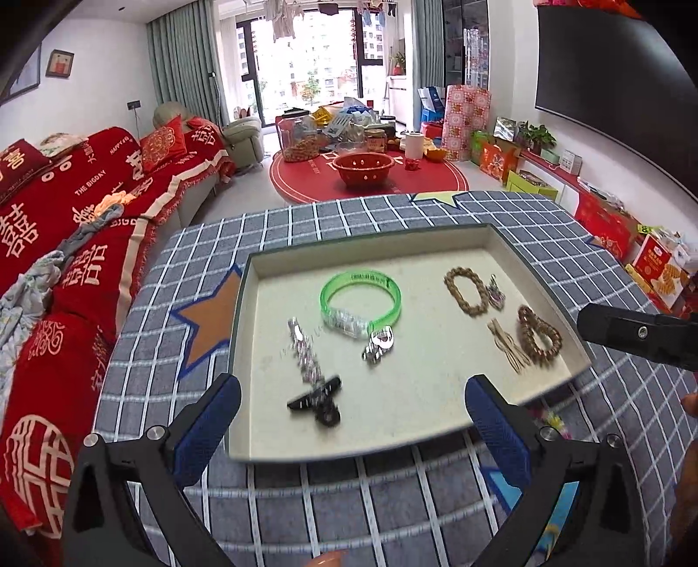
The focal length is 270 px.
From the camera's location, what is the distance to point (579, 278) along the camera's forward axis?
26.8 cm

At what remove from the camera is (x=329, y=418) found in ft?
0.572

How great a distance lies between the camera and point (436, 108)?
230.8cm

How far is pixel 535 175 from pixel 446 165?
4.461 feet

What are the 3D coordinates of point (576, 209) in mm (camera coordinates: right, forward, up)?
(1515, 1274, 603)

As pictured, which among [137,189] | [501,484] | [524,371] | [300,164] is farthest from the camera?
[137,189]

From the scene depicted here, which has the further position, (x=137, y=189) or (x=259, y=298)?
(x=137, y=189)

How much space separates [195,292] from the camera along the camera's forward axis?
0.943 feet

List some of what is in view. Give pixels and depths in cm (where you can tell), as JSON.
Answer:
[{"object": "green bangle", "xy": [358, 300]}, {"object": "brown braided bracelet", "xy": [469, 292]}, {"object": "brown coil band", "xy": [538, 333]}, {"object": "beige clip", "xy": [508, 346], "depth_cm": 20.8}, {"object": "dark screen", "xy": [611, 87]}, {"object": "red colander", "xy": [363, 165]}]

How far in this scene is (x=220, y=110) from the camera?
223.8 centimetres

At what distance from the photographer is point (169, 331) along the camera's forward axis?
0.248 m

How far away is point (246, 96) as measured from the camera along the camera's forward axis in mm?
3193

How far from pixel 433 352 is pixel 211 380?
0.635 ft

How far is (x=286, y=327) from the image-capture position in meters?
0.243

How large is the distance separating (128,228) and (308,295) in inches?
38.80

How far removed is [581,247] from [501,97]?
8.289 feet

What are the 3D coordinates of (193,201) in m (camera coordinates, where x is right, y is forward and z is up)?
(-0.962, 1.356, 0.592)

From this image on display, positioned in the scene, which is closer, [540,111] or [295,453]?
[295,453]
